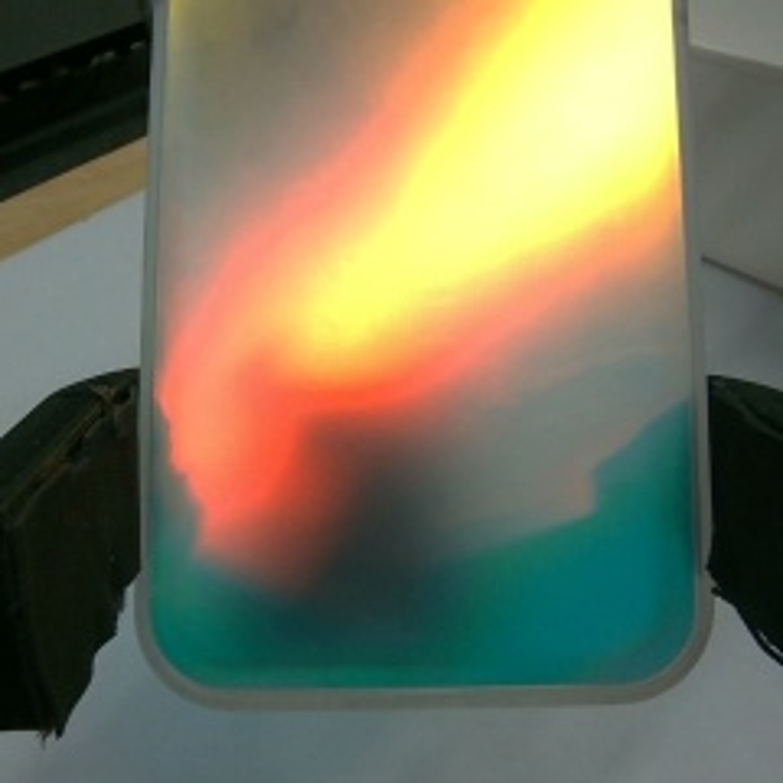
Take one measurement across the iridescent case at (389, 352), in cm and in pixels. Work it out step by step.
True size ≈ 6.6 cm
Opposite edges: (145, 352), (693, 352)
Size in pixels = 693 - 145 = 548 px
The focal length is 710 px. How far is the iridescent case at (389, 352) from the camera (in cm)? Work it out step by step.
Distance from the camera = focal length · true size / size in pixels = 710 · 6.6 / 548 = 8.6 cm
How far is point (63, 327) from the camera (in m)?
0.336
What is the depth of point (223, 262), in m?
0.087
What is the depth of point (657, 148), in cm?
8.5
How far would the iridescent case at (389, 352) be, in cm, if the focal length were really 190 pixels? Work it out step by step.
Distance from the camera = focal length · true size / size in pixels = 190 · 6.6 / 548 = 2.3 cm
